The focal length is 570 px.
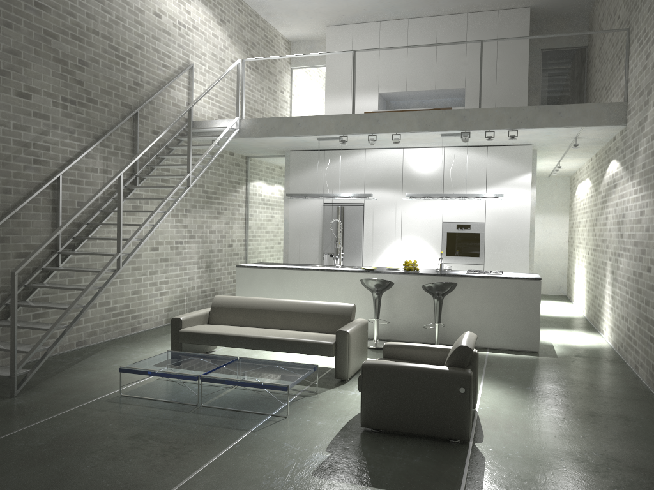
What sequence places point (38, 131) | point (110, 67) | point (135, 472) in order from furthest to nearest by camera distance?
point (110, 67) > point (38, 131) > point (135, 472)

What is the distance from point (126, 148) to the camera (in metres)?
7.85

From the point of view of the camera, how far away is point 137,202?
8122mm

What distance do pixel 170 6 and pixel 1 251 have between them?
4780 mm

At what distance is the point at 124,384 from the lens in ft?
18.2

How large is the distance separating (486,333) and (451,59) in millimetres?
6399

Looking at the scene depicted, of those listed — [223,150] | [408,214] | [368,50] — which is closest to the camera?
[368,50]

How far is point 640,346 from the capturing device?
6241mm

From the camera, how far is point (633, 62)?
709 cm

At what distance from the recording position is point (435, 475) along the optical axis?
3624 millimetres

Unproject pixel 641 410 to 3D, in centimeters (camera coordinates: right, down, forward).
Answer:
(281, 148, 506)

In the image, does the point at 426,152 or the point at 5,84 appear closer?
the point at 5,84

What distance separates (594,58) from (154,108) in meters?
7.99

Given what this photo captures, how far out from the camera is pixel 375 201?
995 centimetres

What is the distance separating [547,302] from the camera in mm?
12776

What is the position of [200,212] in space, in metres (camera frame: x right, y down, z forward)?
(-2.19, -0.57, 9.77)

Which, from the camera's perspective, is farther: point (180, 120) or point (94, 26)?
point (180, 120)

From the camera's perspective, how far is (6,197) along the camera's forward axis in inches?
237

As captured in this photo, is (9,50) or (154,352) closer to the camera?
(9,50)

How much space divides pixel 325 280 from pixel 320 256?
2.05m

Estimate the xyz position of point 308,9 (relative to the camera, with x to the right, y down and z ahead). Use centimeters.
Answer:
(-38, -477, 1149)

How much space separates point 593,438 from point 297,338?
9.38 ft

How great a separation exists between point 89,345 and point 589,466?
590cm
